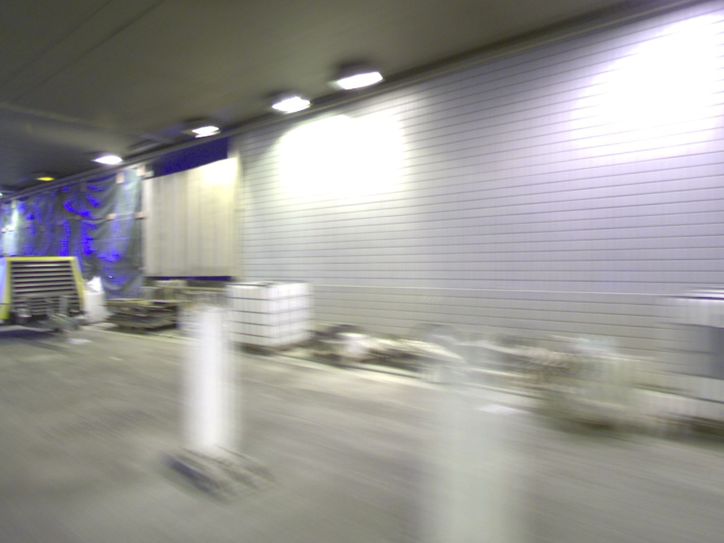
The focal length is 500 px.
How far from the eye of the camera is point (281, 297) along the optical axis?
834cm

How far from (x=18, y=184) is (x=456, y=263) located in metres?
17.4

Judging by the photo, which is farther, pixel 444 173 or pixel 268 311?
pixel 268 311

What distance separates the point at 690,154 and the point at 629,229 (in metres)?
0.97

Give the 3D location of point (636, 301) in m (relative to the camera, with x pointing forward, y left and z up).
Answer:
(5.89, -3.16, -0.33)

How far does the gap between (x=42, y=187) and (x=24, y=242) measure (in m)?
2.41

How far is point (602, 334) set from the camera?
5.50 metres

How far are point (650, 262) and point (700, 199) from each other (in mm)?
816

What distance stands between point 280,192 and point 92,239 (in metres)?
8.09

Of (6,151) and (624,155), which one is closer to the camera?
(624,155)

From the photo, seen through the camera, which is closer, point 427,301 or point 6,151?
point 427,301

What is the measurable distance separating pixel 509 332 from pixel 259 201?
5717mm

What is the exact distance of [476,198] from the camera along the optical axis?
719cm

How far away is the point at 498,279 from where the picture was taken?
702 centimetres

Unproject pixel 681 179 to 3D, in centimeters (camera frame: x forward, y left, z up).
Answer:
(565, -354, 99)

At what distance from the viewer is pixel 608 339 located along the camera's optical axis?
5.95 meters

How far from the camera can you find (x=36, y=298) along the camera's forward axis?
9747 mm

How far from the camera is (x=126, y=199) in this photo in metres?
13.5

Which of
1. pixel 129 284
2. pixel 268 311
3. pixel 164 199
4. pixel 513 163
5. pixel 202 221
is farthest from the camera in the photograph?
pixel 129 284

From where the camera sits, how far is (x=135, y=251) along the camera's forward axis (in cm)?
1315

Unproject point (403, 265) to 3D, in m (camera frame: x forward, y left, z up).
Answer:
(7.98, -0.66, 0.09)

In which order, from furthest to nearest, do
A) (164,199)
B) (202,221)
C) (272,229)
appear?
(164,199) > (202,221) > (272,229)

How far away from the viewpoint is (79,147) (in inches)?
487
